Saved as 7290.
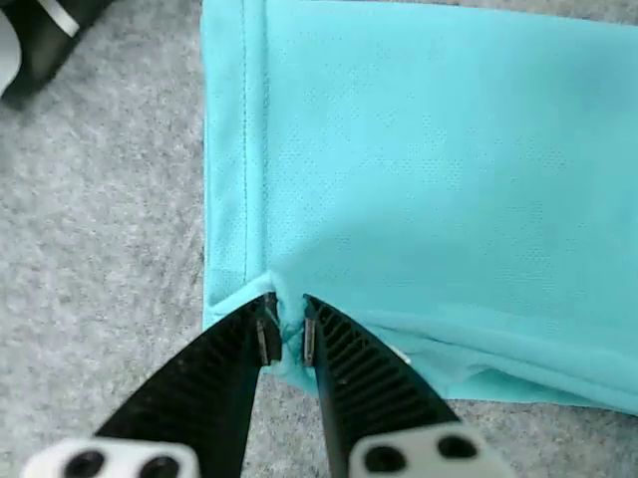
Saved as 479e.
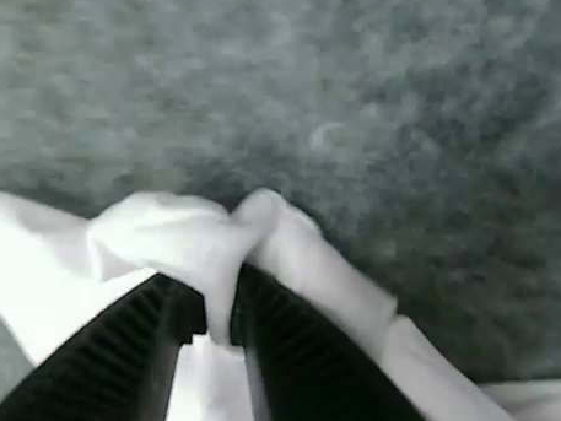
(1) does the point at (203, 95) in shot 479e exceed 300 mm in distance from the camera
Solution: nope
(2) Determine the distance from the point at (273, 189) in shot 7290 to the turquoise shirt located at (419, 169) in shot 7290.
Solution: about 49 mm
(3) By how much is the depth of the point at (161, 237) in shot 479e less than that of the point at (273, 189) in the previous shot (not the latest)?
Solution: 26 mm
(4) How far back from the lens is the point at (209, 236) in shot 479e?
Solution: about 124 mm
